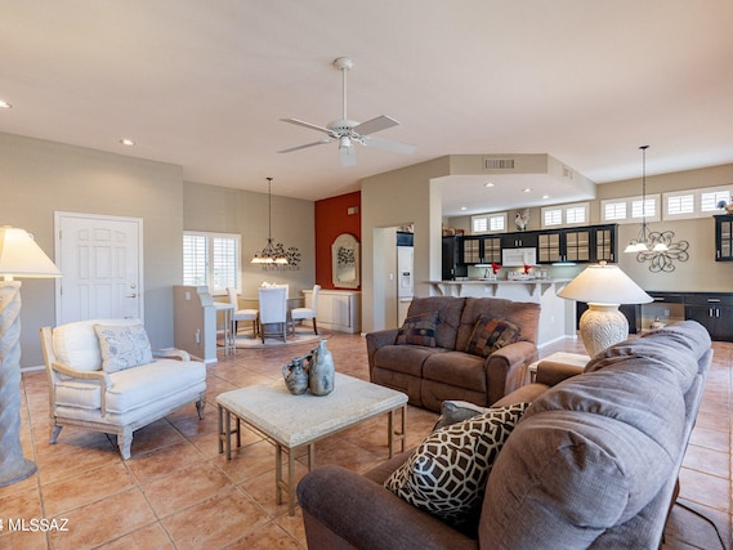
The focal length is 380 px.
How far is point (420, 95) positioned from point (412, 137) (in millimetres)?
1072

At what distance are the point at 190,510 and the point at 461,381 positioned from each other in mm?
1973

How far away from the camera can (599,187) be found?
24.8 ft

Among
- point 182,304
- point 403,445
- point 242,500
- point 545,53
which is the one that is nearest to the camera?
point 242,500

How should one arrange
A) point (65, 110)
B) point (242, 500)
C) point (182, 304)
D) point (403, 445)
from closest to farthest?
1. point (242, 500)
2. point (403, 445)
3. point (65, 110)
4. point (182, 304)

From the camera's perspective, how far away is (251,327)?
25.6ft

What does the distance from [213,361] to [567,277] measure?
712cm

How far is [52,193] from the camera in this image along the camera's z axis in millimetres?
4776

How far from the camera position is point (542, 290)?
5.98 meters

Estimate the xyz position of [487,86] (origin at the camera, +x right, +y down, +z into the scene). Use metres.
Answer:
(1.11, -1.72, 3.45)

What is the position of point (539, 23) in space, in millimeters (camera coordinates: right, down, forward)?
(1184, -1721, 2584)

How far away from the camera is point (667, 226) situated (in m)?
6.89

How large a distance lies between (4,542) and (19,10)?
3.06 meters

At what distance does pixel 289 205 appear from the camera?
8.39m

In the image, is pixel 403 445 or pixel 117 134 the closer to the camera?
pixel 403 445

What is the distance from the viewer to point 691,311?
633 cm

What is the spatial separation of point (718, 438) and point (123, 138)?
21.5 feet

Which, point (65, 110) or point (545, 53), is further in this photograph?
point (65, 110)

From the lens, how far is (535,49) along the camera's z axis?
9.44 ft

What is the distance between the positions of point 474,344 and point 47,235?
17.3 feet

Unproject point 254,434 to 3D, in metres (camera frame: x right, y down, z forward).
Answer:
(-0.85, 1.21, 2.86)

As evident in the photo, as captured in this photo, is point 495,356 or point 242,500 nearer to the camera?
point 242,500

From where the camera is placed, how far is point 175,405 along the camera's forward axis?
286 centimetres
